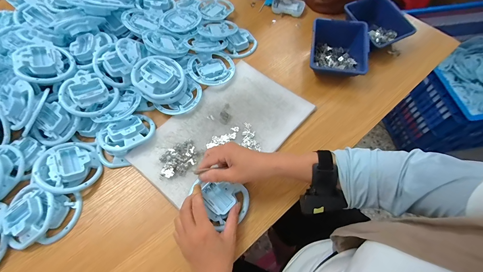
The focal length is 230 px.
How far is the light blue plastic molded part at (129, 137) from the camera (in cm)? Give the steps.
Opposite edges: (100, 146), (152, 119)
True size: about 11.3 cm
Size in pixels = sqrt((152 - 100)^2 + (146 - 119)^2) = 59 px
Depth = focal length * true size / size in pixels = 230 * 11.3 / 59 = 44.1 cm
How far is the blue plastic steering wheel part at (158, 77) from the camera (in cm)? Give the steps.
Opposite edges: (130, 80), (187, 80)
True size: about 11.8 cm
Size in pixels = 187 - 130 = 57 px
Depth = focal length * true size / size in pixels = 230 * 11.8 / 57 = 47.6 cm
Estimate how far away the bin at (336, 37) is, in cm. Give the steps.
Opposite edges: (311, 47), (369, 47)
True size: about 13.4 cm
Size in pixels = 369 - 311 = 58 px
Depth = focal length * true size / size in pixels = 230 * 13.4 / 58 = 53.1 cm
